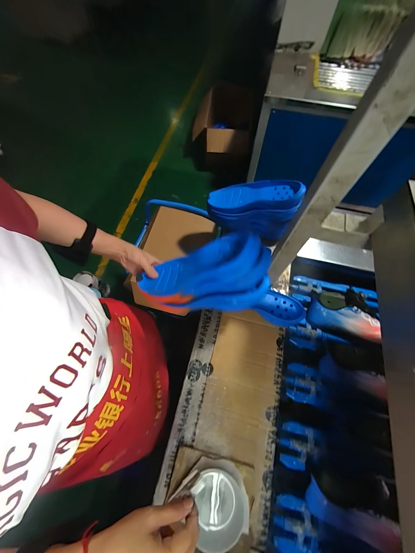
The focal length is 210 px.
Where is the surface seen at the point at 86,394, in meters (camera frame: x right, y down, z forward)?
(-0.132, 0.128, 0.232)

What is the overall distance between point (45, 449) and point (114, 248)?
1.218 ft

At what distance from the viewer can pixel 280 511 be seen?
18.25 inches

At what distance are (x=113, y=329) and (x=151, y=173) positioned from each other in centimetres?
194.5

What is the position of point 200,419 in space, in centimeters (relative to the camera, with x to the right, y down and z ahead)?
(-1.6, 33.5, 49.8)

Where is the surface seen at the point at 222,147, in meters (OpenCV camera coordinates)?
(0.117, -1.004, 1.655)

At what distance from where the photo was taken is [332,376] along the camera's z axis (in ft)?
1.811

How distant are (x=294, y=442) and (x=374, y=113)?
63.5cm

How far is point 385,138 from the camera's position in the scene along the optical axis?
23.7 centimetres

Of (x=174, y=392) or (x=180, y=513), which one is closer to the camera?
(x=180, y=513)

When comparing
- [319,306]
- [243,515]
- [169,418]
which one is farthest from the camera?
[169,418]

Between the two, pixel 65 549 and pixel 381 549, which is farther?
pixel 381 549

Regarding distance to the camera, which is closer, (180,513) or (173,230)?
(180,513)

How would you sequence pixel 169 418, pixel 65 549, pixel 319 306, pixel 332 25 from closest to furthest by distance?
1. pixel 65 549
2. pixel 319 306
3. pixel 169 418
4. pixel 332 25

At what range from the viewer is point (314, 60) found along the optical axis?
114.3cm

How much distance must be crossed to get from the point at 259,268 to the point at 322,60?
155.2 cm

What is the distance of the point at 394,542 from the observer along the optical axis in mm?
408

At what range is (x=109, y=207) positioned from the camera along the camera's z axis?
215.4cm

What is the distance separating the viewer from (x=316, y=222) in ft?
1.211

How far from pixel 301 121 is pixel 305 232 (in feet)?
3.856

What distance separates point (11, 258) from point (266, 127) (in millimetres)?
1523

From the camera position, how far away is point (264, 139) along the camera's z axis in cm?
138.9

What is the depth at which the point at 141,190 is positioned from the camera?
1.892 meters
